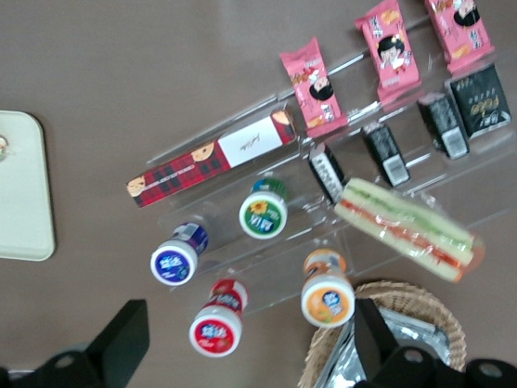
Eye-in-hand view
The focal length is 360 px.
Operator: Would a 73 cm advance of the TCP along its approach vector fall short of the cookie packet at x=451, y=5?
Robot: no
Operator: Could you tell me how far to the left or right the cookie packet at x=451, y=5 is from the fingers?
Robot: right: 22.2 cm
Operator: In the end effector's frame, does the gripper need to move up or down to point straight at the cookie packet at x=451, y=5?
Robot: up
